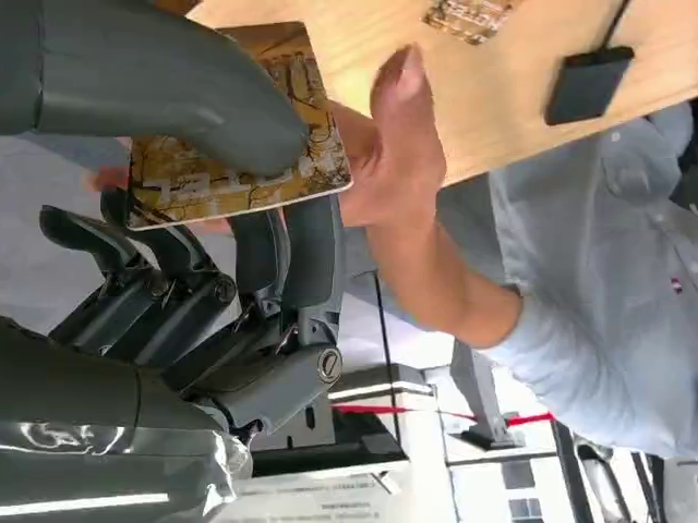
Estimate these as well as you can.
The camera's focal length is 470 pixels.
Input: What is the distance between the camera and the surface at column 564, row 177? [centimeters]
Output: Roughly 59.4cm
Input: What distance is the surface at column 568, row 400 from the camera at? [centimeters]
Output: Roughly 47.7cm
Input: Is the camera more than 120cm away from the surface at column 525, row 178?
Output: No
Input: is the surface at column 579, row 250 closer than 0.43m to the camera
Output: No
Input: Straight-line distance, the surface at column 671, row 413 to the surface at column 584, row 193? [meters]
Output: Roughly 0.258m
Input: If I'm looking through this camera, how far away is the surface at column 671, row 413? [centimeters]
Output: Roughly 48.1cm
